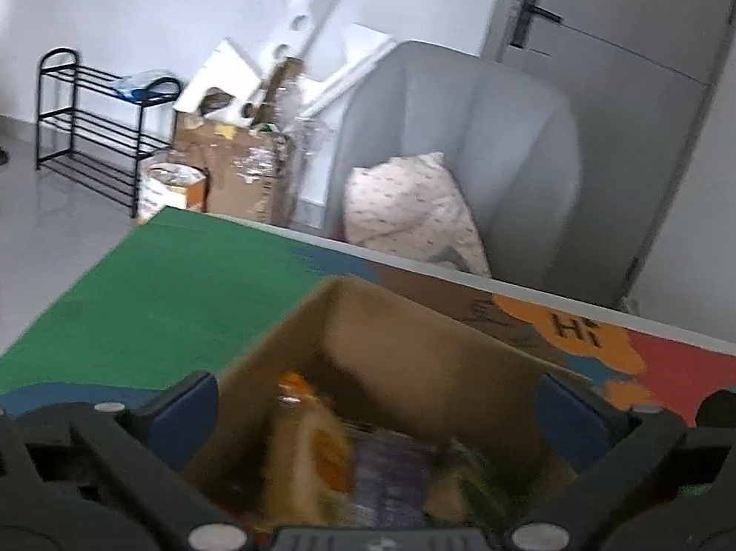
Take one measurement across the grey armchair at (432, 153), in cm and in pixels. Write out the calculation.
Actual size ≈ 46.3 cm
Edges: (340, 130), (578, 190)
Size in pixels = √((578 - 340)² + (190 - 130)²) = 245 px
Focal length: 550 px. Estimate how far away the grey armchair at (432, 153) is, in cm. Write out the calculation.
Distance = focal length · actual size / size in pixels = 550 · 46.3 / 245 = 103.9 cm
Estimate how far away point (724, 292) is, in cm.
144.1
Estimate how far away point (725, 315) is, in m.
1.401
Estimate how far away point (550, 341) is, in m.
0.499
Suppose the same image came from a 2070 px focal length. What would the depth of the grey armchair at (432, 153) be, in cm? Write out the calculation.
Distance = focal length · actual size / size in pixels = 2070 · 46.3 / 245 = 391.2 cm
